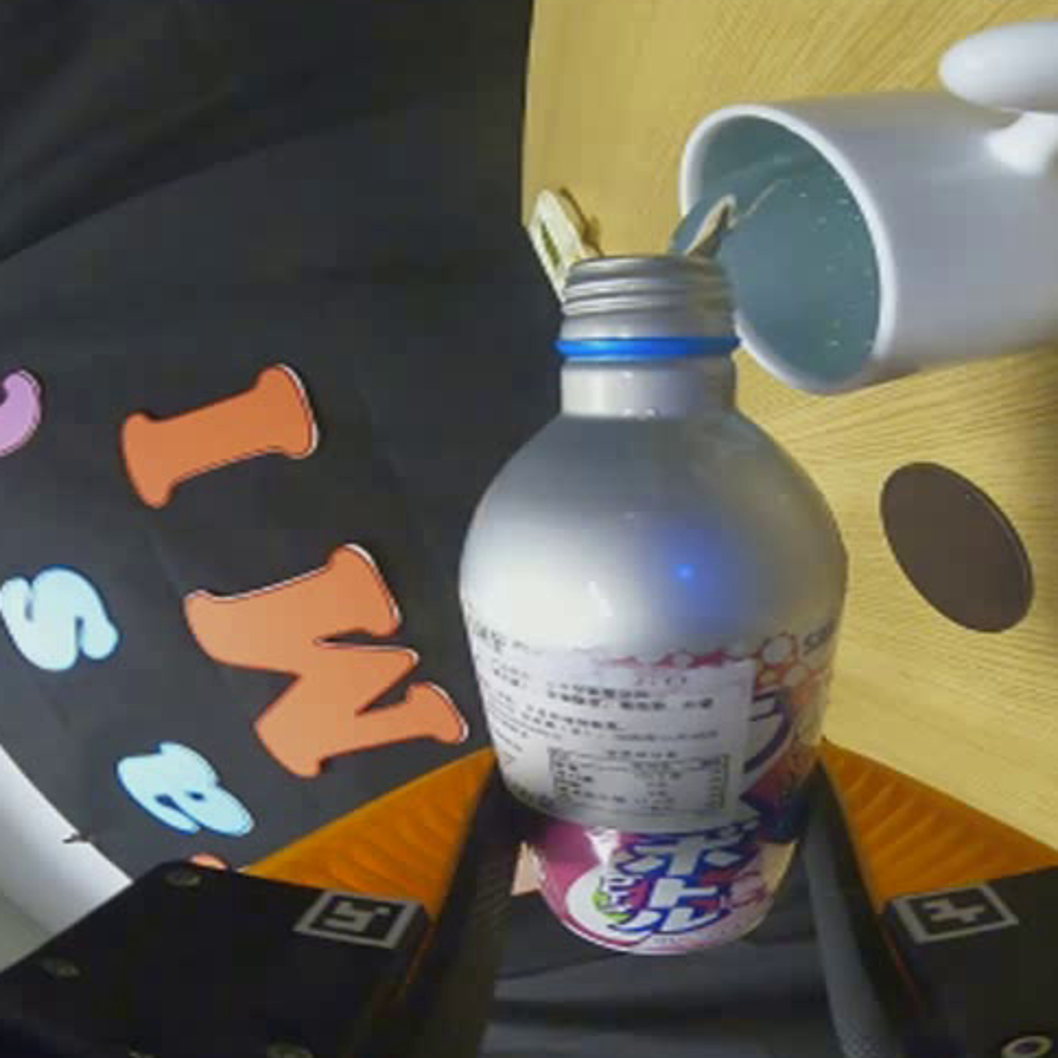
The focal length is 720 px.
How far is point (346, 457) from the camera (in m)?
0.678
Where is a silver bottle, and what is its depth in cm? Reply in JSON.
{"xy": [650, 556], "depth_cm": 9.0}
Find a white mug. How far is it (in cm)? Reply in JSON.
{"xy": [960, 228], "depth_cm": 8.8}
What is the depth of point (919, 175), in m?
0.085
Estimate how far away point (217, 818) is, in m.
0.711
